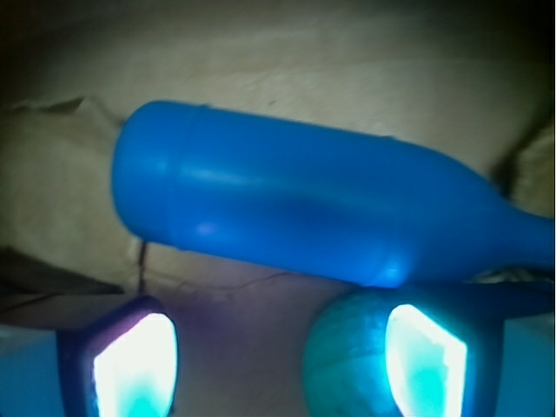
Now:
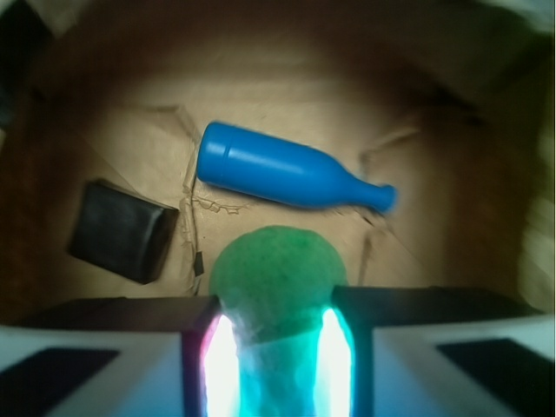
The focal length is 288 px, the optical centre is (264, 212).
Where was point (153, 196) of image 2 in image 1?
[77, 269]
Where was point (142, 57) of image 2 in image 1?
[35, 15]
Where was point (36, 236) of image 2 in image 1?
out of view
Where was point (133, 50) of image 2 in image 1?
[16, 6]
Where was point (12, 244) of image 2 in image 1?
out of view
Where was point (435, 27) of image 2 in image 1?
out of view
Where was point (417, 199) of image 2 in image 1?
out of view
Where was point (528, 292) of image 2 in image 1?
out of view
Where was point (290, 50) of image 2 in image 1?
out of view
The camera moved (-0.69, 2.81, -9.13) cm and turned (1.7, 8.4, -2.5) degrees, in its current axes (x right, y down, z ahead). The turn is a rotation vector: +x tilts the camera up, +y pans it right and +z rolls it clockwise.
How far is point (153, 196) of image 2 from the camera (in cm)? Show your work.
Match in image 1: (77, 269)
Lens distortion: too large to triangulate
Depth by eye ~ 16.9 cm
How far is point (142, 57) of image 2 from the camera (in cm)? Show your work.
Match in image 1: (35, 15)
Lens distortion: too large to triangulate
Depth by eye ~ 15.7 cm
